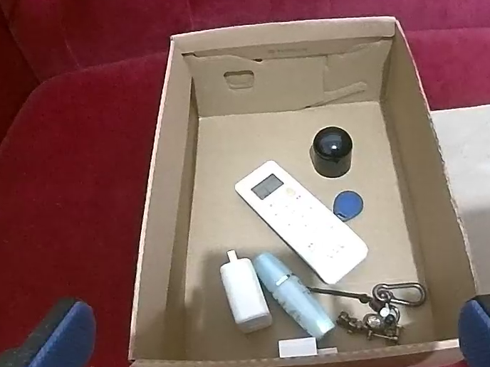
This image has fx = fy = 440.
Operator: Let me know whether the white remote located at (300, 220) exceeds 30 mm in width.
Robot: Yes
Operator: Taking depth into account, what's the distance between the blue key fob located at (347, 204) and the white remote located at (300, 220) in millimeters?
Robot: 53 mm
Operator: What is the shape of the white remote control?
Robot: Long and rectangular with rounded corners
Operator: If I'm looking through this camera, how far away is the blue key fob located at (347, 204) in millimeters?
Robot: 403 mm
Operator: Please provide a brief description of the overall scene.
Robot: An open cardboard box rests on red fabric and holds several small items. These include a white remote control, a glossy black round cap, a blue fob, a white container-like object, a light blue tube and a metal keychain with a carabiner. Blue gripper tips are visible at the lower left and right edges.
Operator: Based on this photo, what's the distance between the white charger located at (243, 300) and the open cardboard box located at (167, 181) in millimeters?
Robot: 108 mm
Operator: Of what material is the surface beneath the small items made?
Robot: Cardboard
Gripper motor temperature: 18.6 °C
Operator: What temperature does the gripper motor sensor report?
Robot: The gripper motor sensor reports a temperature of 18.6 °C.
